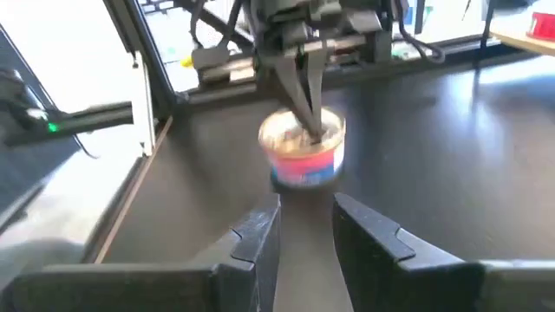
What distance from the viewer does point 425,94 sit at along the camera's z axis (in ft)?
1.292

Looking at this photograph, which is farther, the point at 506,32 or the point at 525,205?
the point at 506,32

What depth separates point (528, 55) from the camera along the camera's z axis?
44.1 centimetres

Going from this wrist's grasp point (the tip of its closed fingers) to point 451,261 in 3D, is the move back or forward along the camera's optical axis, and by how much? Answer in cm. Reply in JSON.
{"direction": "back", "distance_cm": 5.2}

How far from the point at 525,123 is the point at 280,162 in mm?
269

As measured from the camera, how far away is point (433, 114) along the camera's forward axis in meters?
0.345

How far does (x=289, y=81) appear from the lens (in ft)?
0.834

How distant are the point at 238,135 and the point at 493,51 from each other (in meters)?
0.435

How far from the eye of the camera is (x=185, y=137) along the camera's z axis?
1.341ft

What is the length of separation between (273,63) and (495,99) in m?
0.296

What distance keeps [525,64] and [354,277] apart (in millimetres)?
512

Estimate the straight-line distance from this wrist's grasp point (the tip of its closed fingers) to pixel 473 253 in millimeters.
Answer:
153

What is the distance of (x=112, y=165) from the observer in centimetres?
38.1

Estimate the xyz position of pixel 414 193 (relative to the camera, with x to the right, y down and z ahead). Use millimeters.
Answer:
(116, 32, 244)

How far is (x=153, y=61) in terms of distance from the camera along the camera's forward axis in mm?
423

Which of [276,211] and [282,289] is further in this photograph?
[282,289]

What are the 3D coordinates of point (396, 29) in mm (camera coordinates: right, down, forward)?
(207, -229, 503)

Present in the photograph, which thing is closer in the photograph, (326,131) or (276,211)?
(276,211)

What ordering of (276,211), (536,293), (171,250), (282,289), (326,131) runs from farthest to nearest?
1. (326,131)
2. (171,250)
3. (282,289)
4. (276,211)
5. (536,293)

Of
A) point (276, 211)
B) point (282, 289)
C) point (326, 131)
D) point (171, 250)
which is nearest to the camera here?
point (276, 211)

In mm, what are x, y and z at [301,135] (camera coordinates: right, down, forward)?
(19, -20, 272)

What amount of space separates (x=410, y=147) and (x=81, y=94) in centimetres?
56.0

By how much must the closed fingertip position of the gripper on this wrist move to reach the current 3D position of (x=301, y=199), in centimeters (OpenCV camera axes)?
(0.8, 2.1, 15.3)

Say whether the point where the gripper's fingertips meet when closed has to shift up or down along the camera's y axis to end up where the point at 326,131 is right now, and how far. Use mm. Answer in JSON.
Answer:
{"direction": "up", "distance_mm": 43}

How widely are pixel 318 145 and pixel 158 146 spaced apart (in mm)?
254

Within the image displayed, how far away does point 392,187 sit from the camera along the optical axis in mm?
255

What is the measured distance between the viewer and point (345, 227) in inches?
3.42
